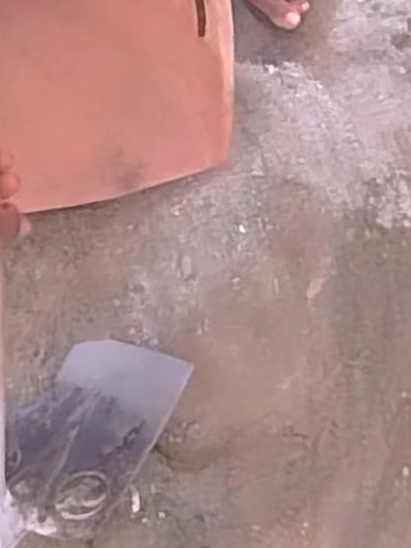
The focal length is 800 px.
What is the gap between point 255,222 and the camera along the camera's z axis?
96.4 centimetres

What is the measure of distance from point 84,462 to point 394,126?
1.941 feet

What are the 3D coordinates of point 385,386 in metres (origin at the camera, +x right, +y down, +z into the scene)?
(0.205, 0.127, 0.934)

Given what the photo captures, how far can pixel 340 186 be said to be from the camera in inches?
38.89

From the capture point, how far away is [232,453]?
0.898m

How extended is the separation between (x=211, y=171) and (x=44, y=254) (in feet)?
0.722

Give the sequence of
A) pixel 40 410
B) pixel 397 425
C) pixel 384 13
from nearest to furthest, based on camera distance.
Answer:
pixel 40 410
pixel 397 425
pixel 384 13

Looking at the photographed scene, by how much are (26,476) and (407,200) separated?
57.8cm

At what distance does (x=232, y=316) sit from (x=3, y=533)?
37.6 centimetres

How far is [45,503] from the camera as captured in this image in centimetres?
72.9

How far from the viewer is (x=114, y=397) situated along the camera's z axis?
823 mm

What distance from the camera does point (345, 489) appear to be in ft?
2.982

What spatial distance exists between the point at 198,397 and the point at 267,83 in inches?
15.91

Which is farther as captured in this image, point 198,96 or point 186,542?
point 198,96

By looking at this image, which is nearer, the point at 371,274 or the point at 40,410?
the point at 40,410

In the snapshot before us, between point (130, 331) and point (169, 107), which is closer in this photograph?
point (130, 331)

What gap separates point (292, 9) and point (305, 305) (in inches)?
15.05

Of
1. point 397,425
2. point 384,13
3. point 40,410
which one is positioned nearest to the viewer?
point 40,410

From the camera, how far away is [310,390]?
0.952 m

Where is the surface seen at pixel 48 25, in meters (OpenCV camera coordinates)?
(-0.196, -0.310, 0.981)

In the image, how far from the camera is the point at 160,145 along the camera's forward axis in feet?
3.181

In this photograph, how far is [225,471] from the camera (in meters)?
0.877

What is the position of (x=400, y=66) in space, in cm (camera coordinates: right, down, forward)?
(26.4, -28.1, 107.8)
